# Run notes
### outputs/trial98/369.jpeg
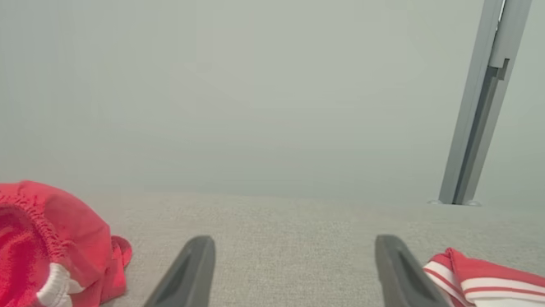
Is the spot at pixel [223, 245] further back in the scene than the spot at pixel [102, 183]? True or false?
false

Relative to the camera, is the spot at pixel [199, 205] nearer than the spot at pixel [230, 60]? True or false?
true

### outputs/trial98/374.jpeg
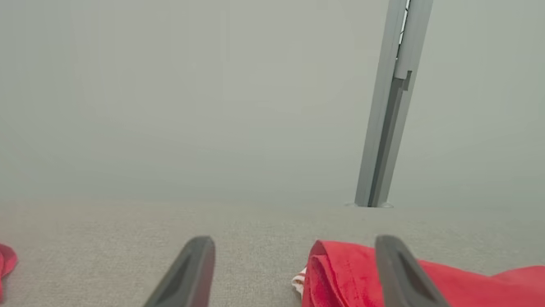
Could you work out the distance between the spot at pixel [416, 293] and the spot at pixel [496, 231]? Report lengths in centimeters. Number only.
42.7

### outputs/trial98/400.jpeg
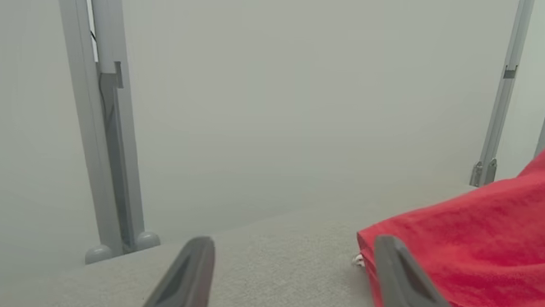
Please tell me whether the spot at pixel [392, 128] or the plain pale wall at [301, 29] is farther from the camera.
spot at pixel [392, 128]

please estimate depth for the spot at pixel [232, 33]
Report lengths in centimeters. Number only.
65.2

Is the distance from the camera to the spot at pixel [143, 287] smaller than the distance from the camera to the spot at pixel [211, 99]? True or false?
true

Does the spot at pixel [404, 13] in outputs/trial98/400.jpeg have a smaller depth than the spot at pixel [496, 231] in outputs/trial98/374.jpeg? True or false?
false

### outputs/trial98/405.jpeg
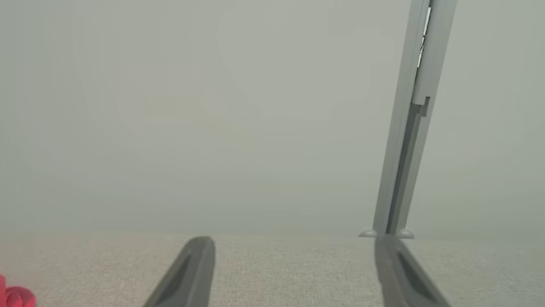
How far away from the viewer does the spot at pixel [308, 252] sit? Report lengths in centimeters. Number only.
41.8

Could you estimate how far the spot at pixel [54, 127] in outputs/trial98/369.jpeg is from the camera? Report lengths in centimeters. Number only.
75.8

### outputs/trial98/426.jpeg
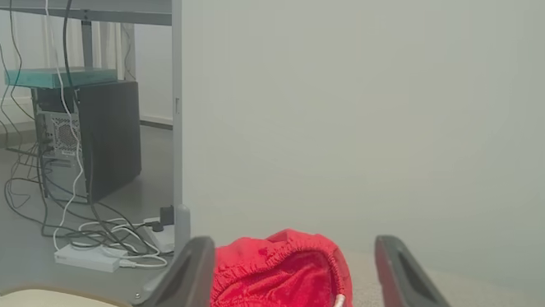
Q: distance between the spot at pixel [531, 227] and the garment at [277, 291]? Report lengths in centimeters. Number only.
60.5

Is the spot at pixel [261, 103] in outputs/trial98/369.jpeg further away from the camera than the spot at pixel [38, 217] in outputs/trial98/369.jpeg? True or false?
true

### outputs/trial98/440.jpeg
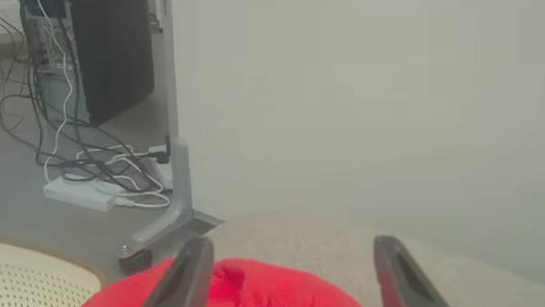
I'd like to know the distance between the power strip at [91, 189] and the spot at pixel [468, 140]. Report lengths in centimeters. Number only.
96.4

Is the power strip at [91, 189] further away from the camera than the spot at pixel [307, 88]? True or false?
true

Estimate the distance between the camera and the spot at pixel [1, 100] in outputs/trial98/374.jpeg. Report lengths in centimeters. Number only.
69.9

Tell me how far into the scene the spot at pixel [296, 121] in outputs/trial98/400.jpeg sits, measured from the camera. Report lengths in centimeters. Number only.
75.3

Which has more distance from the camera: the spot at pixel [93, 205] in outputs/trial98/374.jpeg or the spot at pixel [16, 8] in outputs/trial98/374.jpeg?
spot at pixel [16, 8] in outputs/trial98/374.jpeg

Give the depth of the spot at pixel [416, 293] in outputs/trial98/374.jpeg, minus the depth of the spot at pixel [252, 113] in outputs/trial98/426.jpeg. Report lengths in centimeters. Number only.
-81.5

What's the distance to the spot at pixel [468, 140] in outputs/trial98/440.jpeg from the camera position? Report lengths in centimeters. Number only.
55.5

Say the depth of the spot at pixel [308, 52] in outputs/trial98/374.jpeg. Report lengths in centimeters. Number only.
69.9

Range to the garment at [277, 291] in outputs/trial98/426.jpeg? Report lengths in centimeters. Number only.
29.0

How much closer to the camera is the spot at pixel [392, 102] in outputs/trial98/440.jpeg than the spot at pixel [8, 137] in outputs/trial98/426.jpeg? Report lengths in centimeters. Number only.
165.5

